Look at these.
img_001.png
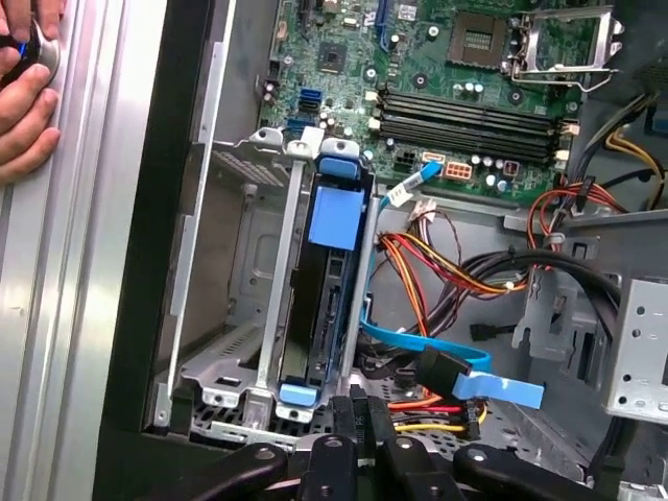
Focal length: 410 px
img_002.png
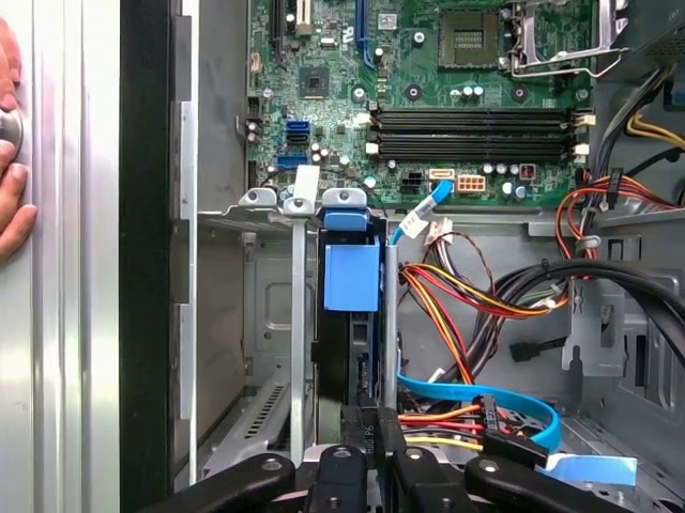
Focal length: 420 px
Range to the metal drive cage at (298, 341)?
17.0 centimetres
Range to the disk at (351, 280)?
16.6 centimetres
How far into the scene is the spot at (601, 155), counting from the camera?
28.9 centimetres
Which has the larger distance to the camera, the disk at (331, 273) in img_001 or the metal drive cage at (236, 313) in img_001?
the metal drive cage
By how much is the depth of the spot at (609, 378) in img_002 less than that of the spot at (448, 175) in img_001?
4.2 centimetres
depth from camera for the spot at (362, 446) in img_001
12.6 centimetres
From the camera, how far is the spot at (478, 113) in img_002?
29.3 centimetres
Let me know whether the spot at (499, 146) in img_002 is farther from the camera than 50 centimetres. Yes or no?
no
